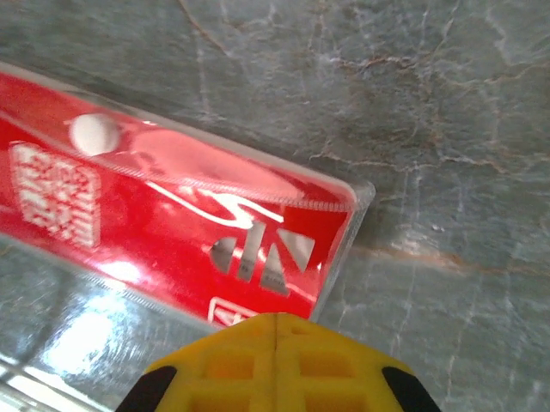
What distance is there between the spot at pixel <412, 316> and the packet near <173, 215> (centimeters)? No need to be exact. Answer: Estimated: 9 cm.
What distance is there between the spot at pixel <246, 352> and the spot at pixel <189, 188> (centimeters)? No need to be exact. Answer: Estimated: 6 cm.
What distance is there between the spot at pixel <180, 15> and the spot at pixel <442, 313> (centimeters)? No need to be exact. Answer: Estimated: 12 cm.
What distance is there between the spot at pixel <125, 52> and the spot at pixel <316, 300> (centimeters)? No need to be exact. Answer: Estimated: 10 cm.
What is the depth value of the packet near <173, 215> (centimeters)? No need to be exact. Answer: About 11 cm from the camera.
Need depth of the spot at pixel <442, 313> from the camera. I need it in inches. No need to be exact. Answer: 4 in.
